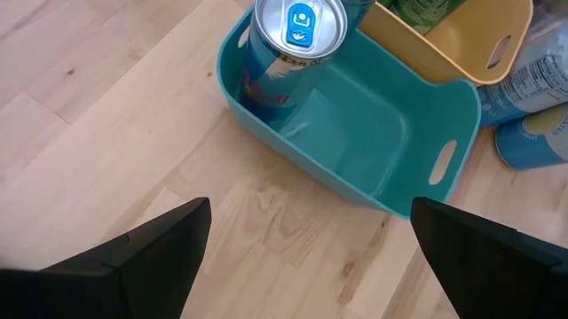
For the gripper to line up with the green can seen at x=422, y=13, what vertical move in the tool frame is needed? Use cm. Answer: up: 9.7cm
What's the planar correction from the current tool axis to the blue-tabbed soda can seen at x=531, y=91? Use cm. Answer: right: 22.2cm / up: 2.6cm
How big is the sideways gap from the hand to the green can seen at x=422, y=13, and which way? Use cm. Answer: right: 12.2cm
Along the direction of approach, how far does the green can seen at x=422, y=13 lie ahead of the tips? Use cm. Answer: 21.4cm
